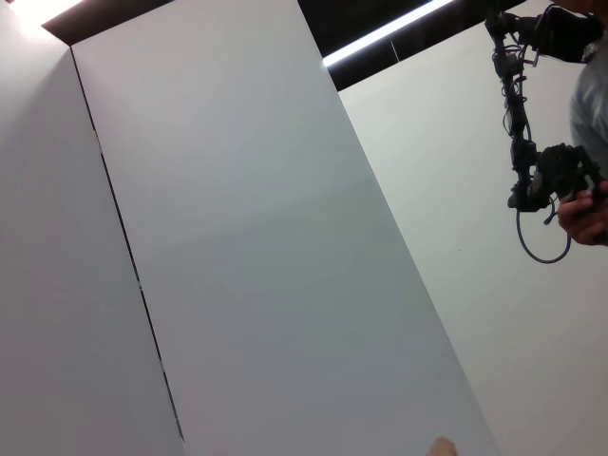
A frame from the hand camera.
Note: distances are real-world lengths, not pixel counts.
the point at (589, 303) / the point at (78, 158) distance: 85.3 in
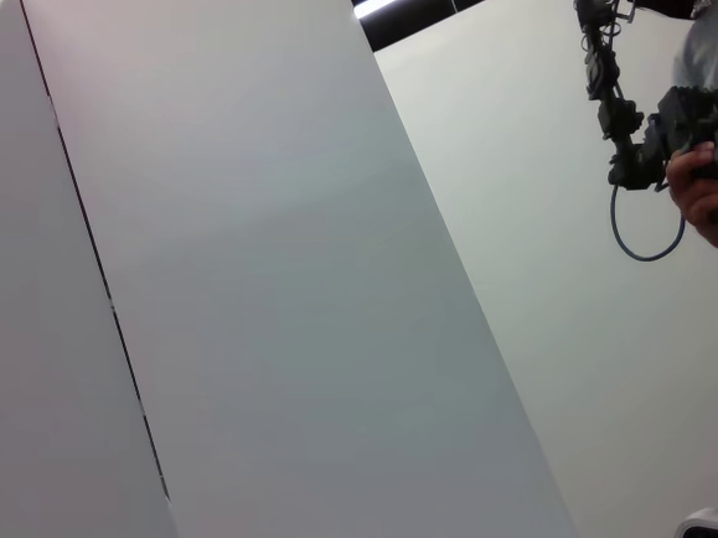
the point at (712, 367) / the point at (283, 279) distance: 77.7 in
